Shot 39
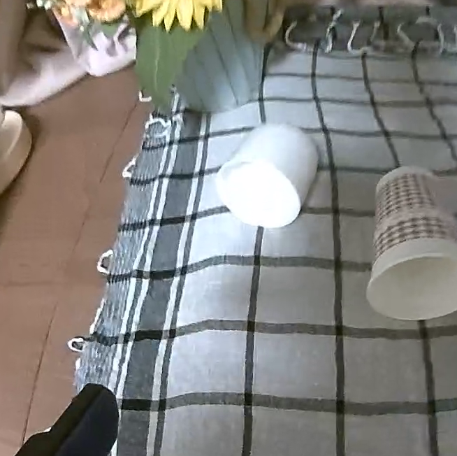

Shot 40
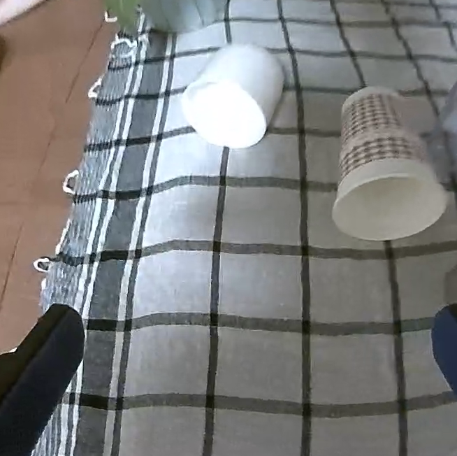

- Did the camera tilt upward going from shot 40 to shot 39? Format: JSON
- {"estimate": "yes"}
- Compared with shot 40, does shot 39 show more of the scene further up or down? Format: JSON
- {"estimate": "up"}
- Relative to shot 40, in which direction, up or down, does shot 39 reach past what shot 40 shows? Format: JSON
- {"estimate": "up"}
